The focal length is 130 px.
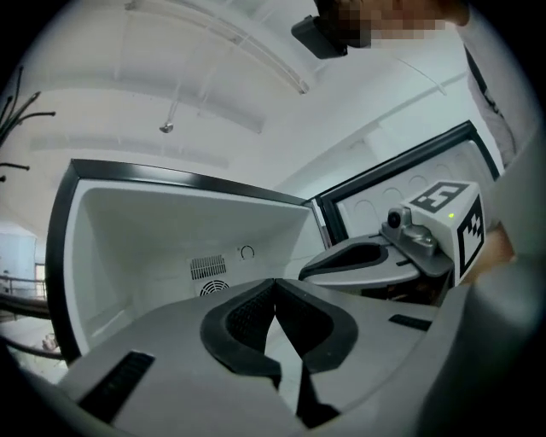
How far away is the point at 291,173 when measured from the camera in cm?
270.9

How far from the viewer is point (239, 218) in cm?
23.3

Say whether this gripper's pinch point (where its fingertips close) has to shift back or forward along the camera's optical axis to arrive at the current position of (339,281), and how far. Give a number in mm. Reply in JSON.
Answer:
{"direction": "back", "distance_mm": 23}

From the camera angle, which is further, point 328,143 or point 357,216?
point 328,143

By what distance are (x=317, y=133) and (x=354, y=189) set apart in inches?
104.55

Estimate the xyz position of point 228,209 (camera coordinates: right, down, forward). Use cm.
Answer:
(-7.2, -1.4, 19.6)

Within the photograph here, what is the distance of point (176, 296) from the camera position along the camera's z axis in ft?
0.714

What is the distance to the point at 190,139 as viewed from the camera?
270.1cm

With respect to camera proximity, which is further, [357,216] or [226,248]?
[226,248]

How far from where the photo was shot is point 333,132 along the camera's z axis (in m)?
2.009

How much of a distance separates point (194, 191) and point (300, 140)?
9.681 feet

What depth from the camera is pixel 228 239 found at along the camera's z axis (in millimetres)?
313

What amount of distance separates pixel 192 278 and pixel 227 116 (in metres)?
3.505

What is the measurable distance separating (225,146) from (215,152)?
0.373 m

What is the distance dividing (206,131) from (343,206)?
3.740 meters

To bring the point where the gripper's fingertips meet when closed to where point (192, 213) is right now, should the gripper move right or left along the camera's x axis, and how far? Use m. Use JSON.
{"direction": "left", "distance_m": 0.126}

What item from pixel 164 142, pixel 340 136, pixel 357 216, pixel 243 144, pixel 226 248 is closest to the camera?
pixel 357 216

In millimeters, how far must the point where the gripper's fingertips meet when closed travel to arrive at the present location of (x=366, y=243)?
105

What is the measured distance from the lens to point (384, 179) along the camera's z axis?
21.9 centimetres

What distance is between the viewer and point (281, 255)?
37.3cm

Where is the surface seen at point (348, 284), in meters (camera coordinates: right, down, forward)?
(0.055, 0.049, 0.081)

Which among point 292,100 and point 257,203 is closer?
point 257,203

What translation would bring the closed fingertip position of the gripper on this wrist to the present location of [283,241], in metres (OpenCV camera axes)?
(0.020, 0.013, 0.260)

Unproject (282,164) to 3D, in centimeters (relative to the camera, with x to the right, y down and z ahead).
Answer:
(20.3, -126.9, 287.0)

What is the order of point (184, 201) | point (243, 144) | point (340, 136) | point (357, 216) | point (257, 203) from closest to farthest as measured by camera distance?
1. point (184, 201)
2. point (257, 203)
3. point (357, 216)
4. point (340, 136)
5. point (243, 144)

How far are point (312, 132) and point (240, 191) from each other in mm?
2839

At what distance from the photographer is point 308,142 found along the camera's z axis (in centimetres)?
239.2
